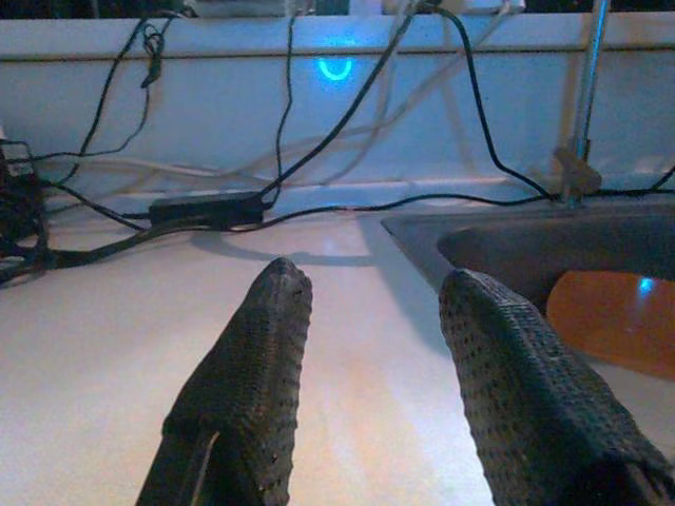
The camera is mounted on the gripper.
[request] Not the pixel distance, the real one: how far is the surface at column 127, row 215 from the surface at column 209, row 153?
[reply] About 12.6 cm.
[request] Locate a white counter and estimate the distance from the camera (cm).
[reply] column 104, row 347, 25.4 cm
